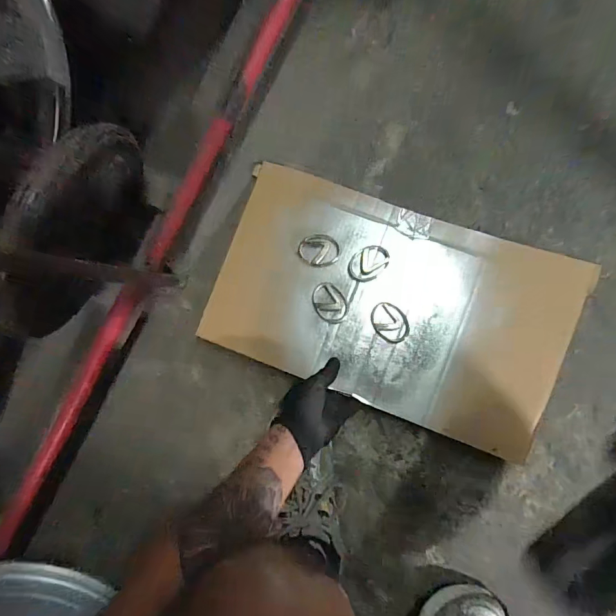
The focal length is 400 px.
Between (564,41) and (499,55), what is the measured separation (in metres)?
0.093

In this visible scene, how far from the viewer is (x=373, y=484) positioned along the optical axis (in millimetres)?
624

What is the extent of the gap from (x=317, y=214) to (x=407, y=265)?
156 millimetres

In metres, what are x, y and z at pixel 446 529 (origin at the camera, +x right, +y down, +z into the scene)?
(0.216, 0.345, 0.614)

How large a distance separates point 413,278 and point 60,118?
0.553m

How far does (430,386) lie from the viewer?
578 millimetres

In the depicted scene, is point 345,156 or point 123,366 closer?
point 345,156

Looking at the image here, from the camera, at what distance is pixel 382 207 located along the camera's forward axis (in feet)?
1.971

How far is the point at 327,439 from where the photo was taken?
1.711 ft

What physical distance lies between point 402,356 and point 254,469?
0.874 feet

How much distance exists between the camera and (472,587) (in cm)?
58.8

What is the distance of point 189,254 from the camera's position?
647 mm

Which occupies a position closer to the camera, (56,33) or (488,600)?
(56,33)

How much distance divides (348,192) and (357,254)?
9.8 centimetres

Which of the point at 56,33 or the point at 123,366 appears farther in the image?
the point at 123,366

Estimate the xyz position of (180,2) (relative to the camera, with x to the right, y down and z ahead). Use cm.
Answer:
(-20.3, -48.6, 62.9)

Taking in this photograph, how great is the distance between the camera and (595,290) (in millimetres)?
567

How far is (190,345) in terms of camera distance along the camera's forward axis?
0.654 meters

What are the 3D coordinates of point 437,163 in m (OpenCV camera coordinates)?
(0.194, -0.217, 0.592)

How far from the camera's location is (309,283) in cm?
59.9

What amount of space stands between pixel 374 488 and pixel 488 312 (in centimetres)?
32.5
